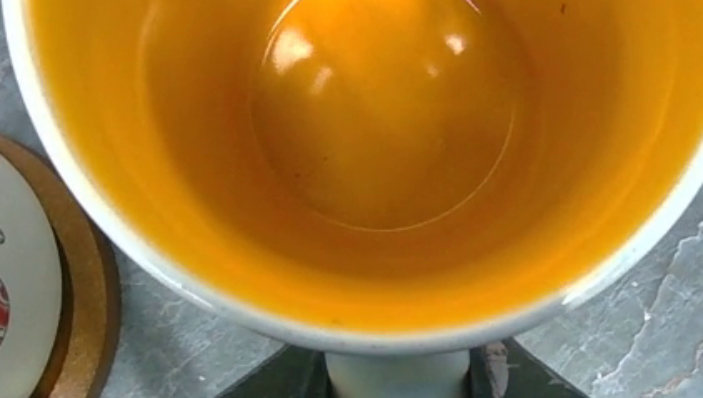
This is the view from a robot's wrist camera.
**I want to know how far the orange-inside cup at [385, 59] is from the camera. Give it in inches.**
Roughly 5.7 in.

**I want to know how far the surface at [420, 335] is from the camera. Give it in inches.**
Roughly 3.0 in.

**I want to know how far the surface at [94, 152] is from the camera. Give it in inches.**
Roughly 3.3 in.

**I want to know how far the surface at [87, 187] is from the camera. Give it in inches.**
Roughly 3.1 in.

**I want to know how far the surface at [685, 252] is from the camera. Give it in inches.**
Roughly 8.1 in.

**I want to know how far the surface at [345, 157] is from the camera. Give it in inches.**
Roughly 5.8 in.

